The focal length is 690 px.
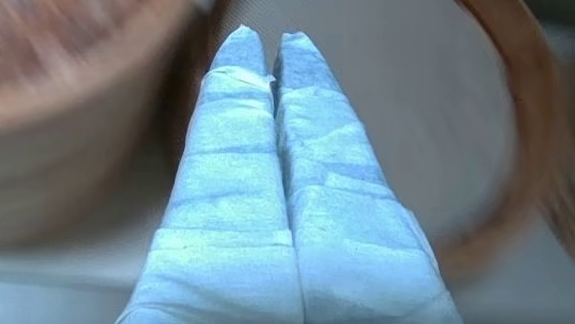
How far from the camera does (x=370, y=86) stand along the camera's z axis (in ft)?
1.668

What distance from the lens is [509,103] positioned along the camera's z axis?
540 mm

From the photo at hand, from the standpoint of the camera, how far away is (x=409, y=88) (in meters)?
0.518

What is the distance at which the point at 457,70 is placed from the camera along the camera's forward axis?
1.750ft

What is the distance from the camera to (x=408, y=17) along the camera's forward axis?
53.2 centimetres

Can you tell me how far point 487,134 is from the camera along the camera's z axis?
0.528 m

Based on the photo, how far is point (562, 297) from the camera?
0.618 m

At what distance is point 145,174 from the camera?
0.530 m

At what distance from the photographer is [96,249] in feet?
1.671
